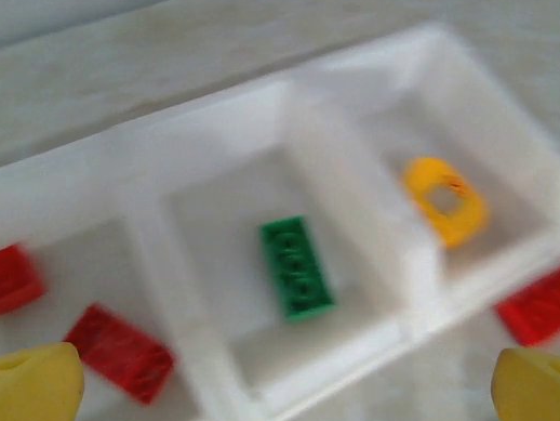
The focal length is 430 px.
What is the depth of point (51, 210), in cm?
25.8
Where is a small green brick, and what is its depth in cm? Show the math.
Position in the image: (294, 266)
Opposite edges: (279, 221), (312, 315)
Size in pixels = sqrt((312 - 279)^2 + (315 - 221)^2) = 100 px
True size ≈ 6.4 cm
Depth = focal length * true size / size in pixels = 430 * 6.4 / 100 = 27.5 cm
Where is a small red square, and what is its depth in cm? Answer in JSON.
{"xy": [5, 279], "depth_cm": 24.9}
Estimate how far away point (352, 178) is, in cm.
24.7
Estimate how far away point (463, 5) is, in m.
0.44
